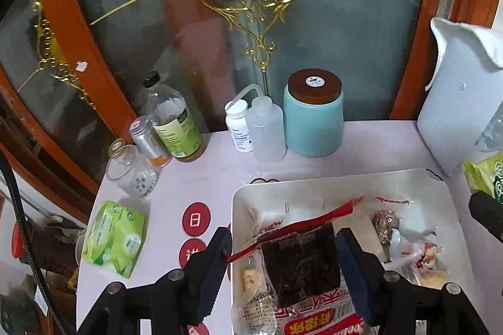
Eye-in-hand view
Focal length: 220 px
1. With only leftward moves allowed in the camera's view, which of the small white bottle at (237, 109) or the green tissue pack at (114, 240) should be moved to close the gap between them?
the small white bottle
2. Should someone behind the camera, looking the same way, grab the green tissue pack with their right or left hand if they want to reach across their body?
right
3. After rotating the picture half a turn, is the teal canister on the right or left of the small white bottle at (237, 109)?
left
